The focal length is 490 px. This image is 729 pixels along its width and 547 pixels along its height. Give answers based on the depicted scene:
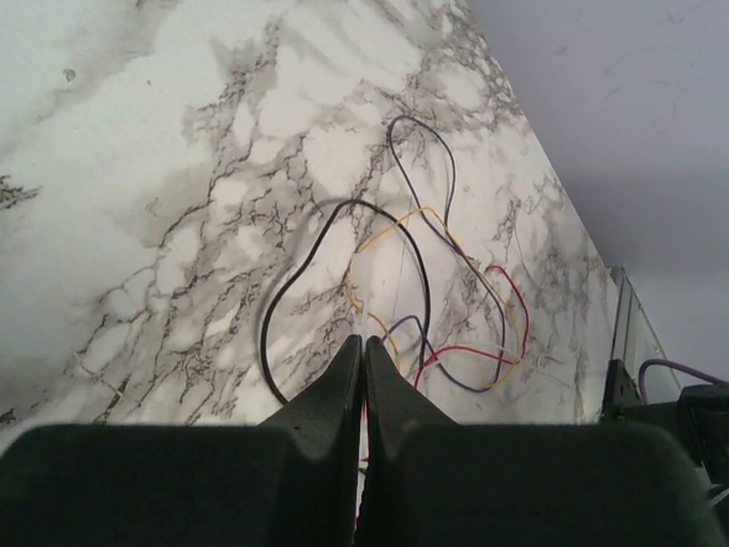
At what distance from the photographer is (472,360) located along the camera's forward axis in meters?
0.34

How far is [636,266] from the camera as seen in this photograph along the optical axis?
71.1 centimetres

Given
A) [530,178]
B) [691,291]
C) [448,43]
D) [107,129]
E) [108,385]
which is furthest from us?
[691,291]

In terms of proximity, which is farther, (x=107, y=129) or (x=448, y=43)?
(x=448, y=43)

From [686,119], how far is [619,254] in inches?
7.94

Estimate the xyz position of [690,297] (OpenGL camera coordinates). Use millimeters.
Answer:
(475, -35, -696)

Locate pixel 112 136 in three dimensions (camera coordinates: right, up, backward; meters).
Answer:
(-0.104, 0.056, -0.200)

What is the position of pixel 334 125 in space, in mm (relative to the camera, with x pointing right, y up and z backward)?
(-19, 95, -313)

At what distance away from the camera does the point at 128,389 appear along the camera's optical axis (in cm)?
17.2

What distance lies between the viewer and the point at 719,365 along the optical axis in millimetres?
719

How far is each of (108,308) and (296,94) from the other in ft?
0.58

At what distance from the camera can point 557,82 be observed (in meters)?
0.65

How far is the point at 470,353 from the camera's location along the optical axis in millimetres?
341

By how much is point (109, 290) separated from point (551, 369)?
1.207ft

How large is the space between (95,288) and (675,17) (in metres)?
0.67

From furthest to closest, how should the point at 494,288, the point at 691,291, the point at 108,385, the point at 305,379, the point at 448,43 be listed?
the point at 691,291
the point at 448,43
the point at 494,288
the point at 305,379
the point at 108,385

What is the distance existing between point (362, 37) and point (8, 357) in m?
0.32

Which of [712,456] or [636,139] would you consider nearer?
[712,456]

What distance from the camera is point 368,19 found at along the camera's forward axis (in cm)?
39.2

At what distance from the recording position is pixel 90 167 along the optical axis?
0.19 m

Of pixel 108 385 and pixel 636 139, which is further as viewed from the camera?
pixel 636 139

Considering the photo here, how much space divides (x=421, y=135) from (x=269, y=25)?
0.15 metres

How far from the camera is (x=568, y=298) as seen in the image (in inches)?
20.16
